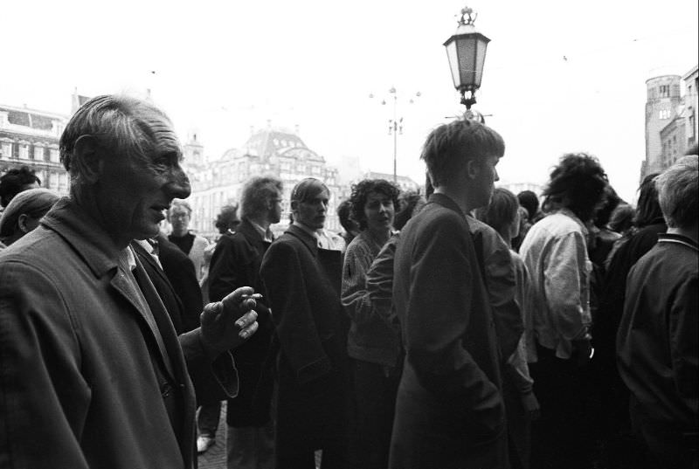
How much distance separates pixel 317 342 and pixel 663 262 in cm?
204

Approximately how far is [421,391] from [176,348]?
38.8 inches

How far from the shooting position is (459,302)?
1.93 metres

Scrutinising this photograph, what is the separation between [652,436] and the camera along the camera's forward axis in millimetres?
1759

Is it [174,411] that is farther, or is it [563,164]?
[563,164]

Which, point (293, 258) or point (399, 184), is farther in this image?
point (399, 184)

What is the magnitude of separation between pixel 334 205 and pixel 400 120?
70.1 inches

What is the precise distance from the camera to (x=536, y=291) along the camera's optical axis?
3279 mm

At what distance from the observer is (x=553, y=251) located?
10.5 ft

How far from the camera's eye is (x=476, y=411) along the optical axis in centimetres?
191

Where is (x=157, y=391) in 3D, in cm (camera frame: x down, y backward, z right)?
(38, -132, -47)

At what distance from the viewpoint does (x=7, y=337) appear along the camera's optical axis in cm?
100

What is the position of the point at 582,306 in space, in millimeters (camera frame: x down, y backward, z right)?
(424, -3148, 1362)

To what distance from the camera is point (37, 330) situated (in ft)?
3.37

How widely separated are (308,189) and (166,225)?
4.49m

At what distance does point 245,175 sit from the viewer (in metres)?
8.70

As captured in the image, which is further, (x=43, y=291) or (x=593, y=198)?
(x=593, y=198)

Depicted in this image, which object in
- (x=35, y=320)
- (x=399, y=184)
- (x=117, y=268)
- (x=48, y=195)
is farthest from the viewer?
(x=399, y=184)

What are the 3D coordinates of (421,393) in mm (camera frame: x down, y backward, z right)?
(610, -2064, 276)

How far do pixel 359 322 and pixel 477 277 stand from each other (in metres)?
1.37

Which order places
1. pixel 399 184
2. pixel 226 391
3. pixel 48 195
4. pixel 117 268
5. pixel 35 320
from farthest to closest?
pixel 399 184
pixel 48 195
pixel 226 391
pixel 117 268
pixel 35 320

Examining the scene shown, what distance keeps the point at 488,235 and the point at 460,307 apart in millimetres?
433

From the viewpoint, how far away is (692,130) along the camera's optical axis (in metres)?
1.89
